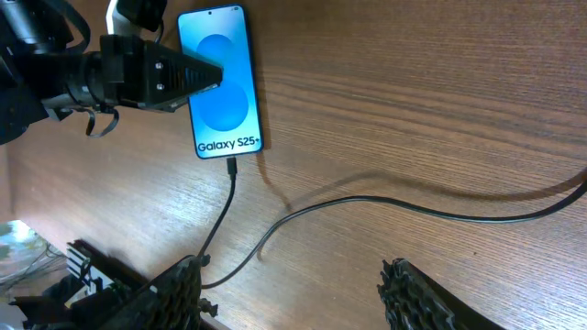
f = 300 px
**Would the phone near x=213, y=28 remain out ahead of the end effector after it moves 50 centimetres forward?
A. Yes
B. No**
B.

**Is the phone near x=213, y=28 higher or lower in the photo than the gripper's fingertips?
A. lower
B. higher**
B.

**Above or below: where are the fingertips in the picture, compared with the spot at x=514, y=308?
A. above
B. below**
A.

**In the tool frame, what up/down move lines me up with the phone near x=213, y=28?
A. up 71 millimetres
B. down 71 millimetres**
A.

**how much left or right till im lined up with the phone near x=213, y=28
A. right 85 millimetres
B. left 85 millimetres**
B.

